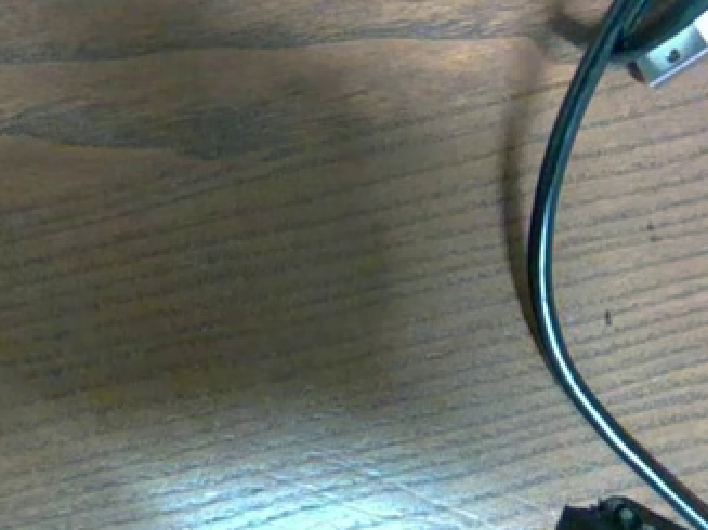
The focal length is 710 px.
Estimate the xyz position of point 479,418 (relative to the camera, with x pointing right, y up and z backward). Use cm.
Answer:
(2.6, -3.3, -15.4)

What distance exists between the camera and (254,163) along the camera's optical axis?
5.76 inches

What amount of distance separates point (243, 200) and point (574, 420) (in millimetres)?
85

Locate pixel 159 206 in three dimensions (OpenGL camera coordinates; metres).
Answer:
(-0.040, 0.012, -0.141)

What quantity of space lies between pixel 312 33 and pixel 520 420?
0.306 feet

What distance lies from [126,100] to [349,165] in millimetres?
48

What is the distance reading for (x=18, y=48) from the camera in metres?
0.137

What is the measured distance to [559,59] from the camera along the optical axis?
6.43 inches

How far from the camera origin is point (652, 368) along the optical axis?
6.43 inches

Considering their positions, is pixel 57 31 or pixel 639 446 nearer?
pixel 57 31

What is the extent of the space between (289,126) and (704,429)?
112mm

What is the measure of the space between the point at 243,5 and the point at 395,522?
0.113m

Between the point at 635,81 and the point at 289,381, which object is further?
the point at 635,81

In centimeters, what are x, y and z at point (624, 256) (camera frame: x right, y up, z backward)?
(5.7, 0.2, -16.4)

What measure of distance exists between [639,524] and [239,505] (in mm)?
81

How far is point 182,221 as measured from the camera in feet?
0.466

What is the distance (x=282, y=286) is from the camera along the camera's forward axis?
146 millimetres

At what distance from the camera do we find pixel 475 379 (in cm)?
15.4

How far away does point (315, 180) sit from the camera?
149mm

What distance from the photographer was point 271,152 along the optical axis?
14.7 centimetres
